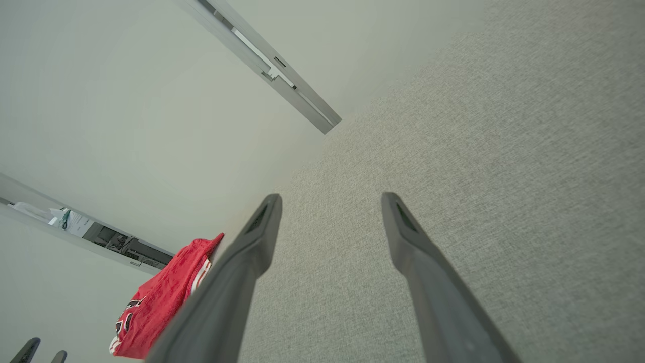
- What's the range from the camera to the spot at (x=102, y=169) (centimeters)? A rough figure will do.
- 90 cm
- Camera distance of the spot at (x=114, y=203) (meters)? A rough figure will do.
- 1.01 m
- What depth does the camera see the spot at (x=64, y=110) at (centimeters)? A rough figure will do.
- 75 cm
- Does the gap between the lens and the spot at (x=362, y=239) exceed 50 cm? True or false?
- false
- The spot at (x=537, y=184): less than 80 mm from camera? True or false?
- false
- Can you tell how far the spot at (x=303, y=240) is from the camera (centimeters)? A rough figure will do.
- 30 cm
